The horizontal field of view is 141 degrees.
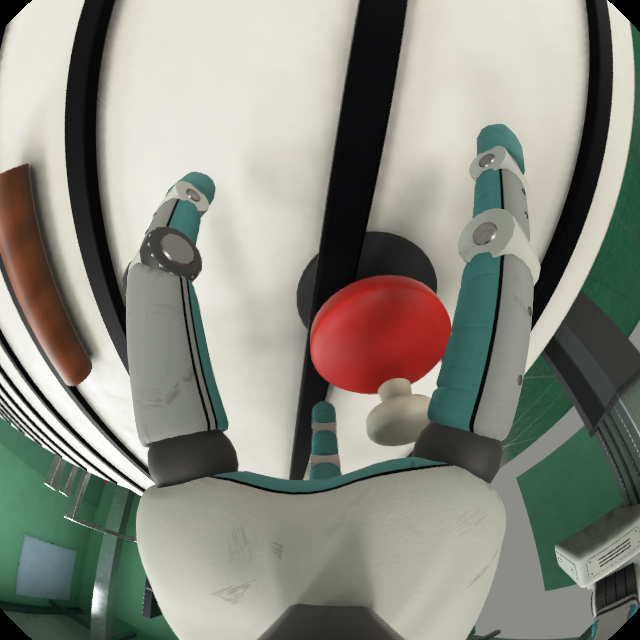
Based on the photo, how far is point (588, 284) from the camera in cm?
111.9

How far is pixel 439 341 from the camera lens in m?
0.128

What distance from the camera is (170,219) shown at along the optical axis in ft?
0.207

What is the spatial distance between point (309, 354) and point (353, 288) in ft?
0.271

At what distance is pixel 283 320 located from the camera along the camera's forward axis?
0.187 metres

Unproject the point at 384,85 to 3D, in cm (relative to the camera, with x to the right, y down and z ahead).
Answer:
(3.1, -11.1, 8.5)

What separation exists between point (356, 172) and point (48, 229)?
0.249 metres

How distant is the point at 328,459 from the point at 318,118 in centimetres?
19.2

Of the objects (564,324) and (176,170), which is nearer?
(176,170)

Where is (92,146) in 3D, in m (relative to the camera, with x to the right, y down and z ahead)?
(-0.144, -0.109, 0.091)

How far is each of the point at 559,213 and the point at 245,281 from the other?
0.245m

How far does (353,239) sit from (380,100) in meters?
0.077

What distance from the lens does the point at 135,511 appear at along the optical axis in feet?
10.159

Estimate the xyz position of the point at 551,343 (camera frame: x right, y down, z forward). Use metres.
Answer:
(0.673, 0.068, 0.540)

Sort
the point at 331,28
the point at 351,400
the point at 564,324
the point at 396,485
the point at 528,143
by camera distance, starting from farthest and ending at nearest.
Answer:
the point at 564,324 > the point at 351,400 > the point at 528,143 > the point at 331,28 > the point at 396,485

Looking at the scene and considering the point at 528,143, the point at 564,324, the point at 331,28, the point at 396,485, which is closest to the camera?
the point at 396,485

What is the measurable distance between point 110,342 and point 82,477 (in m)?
2.340

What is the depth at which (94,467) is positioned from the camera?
21.74 inches

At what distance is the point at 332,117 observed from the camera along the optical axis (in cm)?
10.6

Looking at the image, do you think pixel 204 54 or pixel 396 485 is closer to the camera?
pixel 396 485

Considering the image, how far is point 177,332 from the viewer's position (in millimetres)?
47

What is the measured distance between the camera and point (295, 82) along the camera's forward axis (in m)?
0.093

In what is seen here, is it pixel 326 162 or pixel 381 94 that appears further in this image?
pixel 326 162
